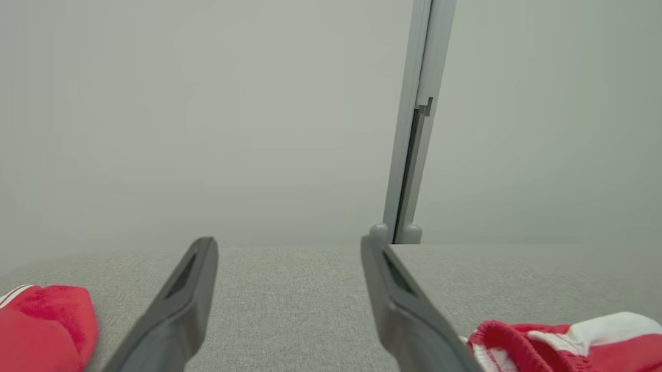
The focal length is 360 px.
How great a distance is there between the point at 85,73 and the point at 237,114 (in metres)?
0.273

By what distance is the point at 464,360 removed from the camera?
67 mm

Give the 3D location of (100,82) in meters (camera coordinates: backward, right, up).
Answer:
(-0.622, -0.409, 0.185)

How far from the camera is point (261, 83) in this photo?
0.663 m

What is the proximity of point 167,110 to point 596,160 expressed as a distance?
2.841 feet

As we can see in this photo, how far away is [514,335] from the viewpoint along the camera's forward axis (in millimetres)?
225

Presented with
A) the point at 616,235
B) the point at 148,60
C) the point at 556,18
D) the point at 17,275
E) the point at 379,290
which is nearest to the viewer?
the point at 379,290

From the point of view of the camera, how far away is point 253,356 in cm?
26.0

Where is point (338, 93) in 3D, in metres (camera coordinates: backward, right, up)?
(-0.688, 0.011, 0.169)

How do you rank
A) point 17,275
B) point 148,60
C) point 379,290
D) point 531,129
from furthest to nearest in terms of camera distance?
point 531,129, point 148,60, point 17,275, point 379,290

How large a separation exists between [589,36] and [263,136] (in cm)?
61.8

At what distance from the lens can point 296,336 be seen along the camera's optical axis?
285mm

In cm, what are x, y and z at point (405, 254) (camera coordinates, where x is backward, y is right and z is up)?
(-44.9, 9.0, -8.5)

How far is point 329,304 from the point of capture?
0.327m

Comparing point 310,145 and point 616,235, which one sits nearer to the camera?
point 310,145

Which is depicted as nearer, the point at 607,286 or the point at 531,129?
the point at 607,286

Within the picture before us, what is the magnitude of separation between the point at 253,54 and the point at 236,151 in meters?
0.178

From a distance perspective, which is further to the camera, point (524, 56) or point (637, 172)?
point (637, 172)

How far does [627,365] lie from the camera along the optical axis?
0.735 feet

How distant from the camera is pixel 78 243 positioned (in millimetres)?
720

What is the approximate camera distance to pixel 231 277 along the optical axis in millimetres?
367

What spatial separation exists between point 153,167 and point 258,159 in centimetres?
20.6

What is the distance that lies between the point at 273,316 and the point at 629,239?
94.6 cm
